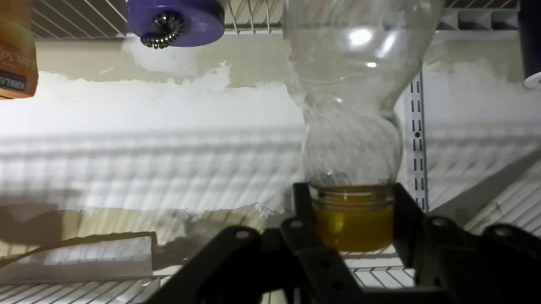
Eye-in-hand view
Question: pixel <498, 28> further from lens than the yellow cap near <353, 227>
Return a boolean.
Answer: True

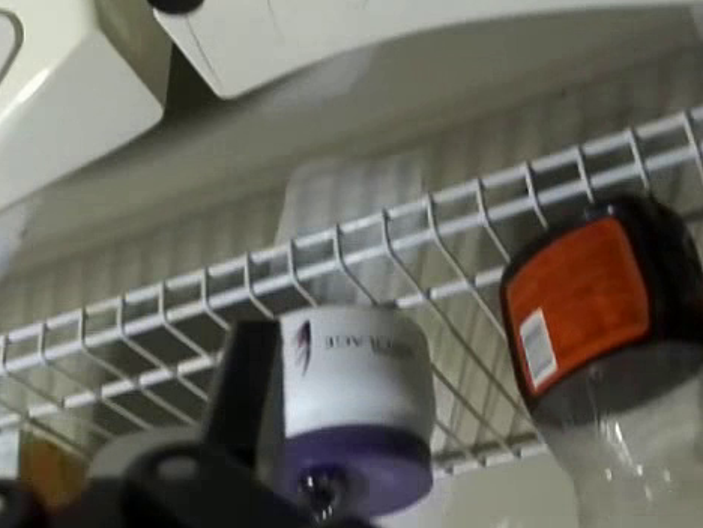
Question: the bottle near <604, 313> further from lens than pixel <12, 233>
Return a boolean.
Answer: False

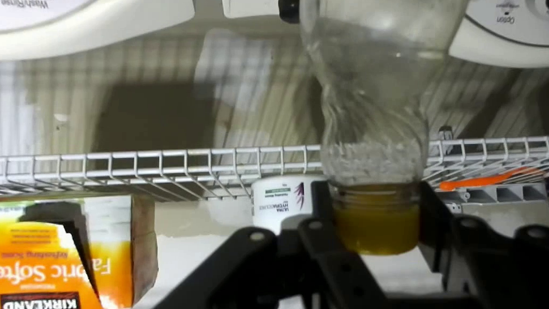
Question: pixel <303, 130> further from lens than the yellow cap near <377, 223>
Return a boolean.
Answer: True

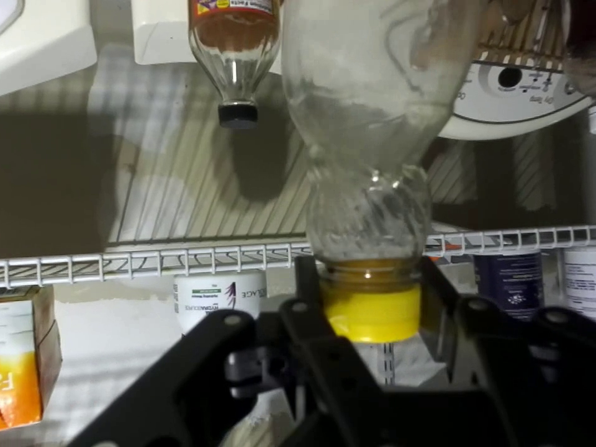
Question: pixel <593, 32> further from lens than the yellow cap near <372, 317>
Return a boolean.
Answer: True

